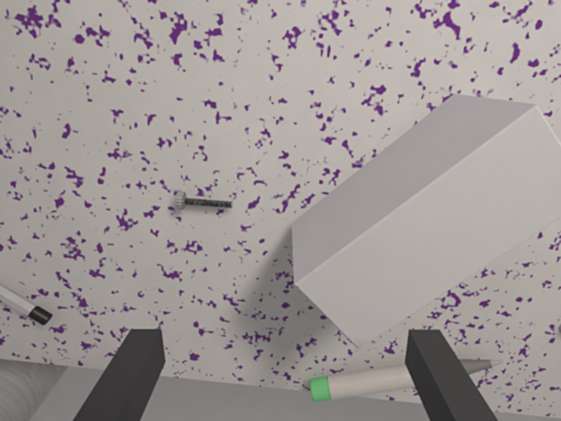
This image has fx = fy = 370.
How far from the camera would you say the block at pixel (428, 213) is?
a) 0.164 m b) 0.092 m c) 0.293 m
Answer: a)
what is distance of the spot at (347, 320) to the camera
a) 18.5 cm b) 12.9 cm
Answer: a)
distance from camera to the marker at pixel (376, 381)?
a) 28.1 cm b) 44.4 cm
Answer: a)
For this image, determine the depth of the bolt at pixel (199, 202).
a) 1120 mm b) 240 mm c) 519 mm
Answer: b)
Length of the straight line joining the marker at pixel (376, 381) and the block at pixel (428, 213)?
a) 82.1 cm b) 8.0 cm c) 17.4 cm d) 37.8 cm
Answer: c)
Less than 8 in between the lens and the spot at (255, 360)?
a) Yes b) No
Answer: b)
